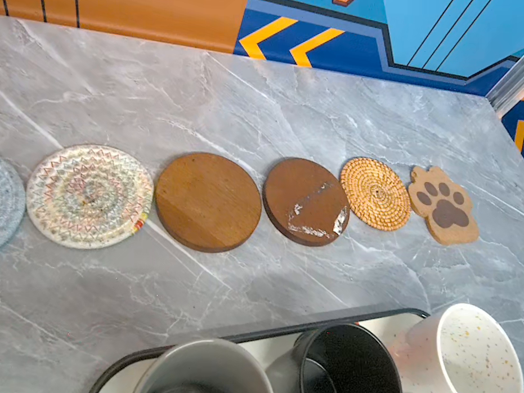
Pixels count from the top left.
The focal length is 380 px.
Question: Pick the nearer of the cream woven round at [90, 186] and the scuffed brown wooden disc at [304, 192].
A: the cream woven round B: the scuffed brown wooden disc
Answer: A

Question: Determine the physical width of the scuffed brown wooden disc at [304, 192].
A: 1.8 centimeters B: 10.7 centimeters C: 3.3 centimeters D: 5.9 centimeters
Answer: B

